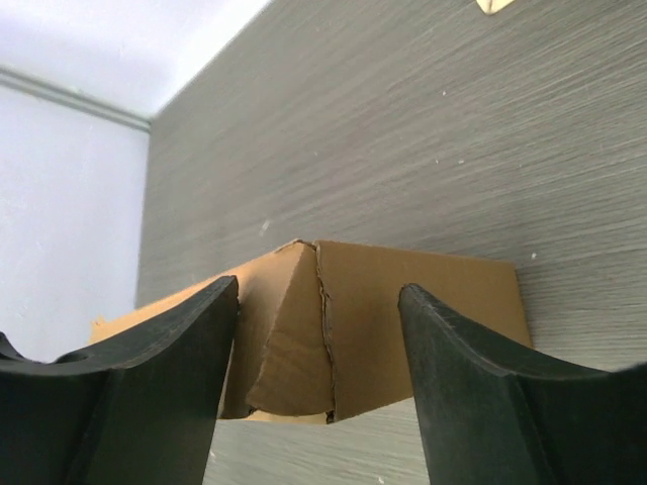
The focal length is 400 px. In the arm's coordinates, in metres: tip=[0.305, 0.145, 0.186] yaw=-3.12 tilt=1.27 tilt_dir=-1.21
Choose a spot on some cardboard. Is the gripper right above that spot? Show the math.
Cardboard: at (317, 356)
Going straight down, the gripper lands at: (317, 289)
Error right in the picture ~ 0.014 m
Error up in the picture ~ -0.023 m
Picture right, in the arm's axes = (cos(yaw), sin(yaw)) = (cos(-3.12), sin(-3.12)) = (-1.000, -0.022)
Picture up, in the arm's axes = (-sin(yaw), cos(yaw)) = (0.022, -1.000)
Move = error right * picture right + error up * picture up = 0.014 * (-1.000, -0.022) + (-0.023) * (0.022, -1.000) = (-0.015, 0.023) m
Goal = tip + move = (0.305, 0.145) + (-0.015, 0.023) = (0.290, 0.168) m
Distance to move = sqrt((-0.015)**2 + 0.023**2) = 0.027 m
Lined up (within 0.02 m)? 0.027 >= 0.02, so no
